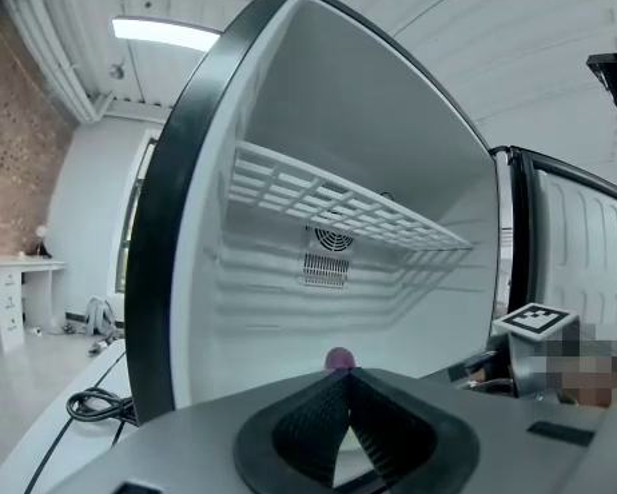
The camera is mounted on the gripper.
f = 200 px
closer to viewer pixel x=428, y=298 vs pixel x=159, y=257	pixel x=159, y=257
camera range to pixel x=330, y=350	34.4 cm
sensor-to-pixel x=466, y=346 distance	24.5 cm
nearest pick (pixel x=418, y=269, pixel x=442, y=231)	pixel x=442, y=231
